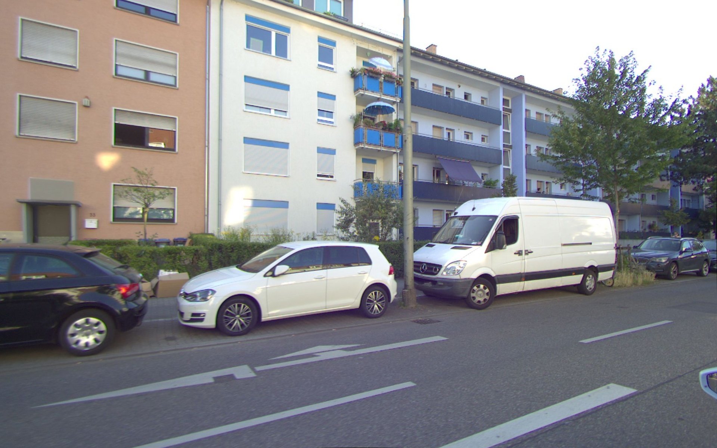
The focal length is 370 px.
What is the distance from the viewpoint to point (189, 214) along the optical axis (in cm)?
1632

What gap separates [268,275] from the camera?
624cm

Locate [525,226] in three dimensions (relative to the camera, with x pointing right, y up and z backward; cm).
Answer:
(409, 0, -913)

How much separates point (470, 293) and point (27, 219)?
1575cm

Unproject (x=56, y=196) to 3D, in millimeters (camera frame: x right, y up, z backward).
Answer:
(-11766, 1135, -14198)

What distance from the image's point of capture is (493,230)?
31.6 ft

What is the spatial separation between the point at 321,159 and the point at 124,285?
15042mm

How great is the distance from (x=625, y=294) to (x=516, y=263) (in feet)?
11.3

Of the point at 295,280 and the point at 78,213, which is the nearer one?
the point at 295,280

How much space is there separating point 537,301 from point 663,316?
239 centimetres

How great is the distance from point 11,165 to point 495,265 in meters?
16.8

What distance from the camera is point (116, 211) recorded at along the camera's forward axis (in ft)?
49.8

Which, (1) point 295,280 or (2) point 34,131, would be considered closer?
(1) point 295,280

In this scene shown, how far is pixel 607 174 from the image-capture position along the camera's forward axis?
47.6ft

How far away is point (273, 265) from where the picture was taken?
6.23 m

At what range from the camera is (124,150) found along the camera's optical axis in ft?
49.5

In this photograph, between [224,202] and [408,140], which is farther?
[224,202]

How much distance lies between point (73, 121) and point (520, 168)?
2704 cm

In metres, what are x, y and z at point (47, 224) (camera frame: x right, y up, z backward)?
(-11.97, 0.07, -14.03)

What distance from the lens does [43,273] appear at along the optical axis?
184 inches

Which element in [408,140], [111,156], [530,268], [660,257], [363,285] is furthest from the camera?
[111,156]

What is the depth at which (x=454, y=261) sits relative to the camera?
26.2 feet

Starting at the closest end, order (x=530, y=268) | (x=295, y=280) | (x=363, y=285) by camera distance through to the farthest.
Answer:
(x=295, y=280), (x=363, y=285), (x=530, y=268)
